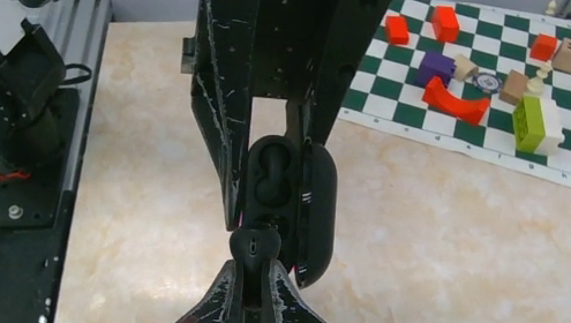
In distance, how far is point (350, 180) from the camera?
0.555 m

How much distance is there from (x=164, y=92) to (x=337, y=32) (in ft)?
1.481

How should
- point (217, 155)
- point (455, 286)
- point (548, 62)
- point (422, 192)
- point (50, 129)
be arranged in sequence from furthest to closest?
point (548, 62) → point (422, 192) → point (50, 129) → point (455, 286) → point (217, 155)

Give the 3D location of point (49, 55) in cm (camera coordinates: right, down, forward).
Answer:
(-22.0, -9.8, 46.3)

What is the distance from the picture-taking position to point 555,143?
585 mm

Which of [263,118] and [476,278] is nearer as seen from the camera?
[476,278]

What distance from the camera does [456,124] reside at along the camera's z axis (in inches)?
24.46

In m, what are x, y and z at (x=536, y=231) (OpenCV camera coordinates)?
(0.265, 0.074, 0.528)

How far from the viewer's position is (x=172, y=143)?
0.572 m

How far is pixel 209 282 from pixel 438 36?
19.25 inches

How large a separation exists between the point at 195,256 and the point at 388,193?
218mm

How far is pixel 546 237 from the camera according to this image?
1.720 feet

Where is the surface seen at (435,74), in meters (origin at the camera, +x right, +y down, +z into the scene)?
(0.188, -0.108, 0.645)

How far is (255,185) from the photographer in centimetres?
22.0

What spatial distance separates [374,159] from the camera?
57.7 cm

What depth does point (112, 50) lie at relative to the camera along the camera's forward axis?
2.205 feet

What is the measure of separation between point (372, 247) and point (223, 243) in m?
0.149

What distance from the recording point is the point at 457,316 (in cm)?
45.9

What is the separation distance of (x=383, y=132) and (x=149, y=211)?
289mm

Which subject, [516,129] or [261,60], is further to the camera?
[516,129]

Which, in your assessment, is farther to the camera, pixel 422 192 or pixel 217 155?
pixel 422 192

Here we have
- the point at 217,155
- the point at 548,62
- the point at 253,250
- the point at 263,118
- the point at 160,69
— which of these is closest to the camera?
the point at 253,250

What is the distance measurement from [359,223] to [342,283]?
0.073 meters
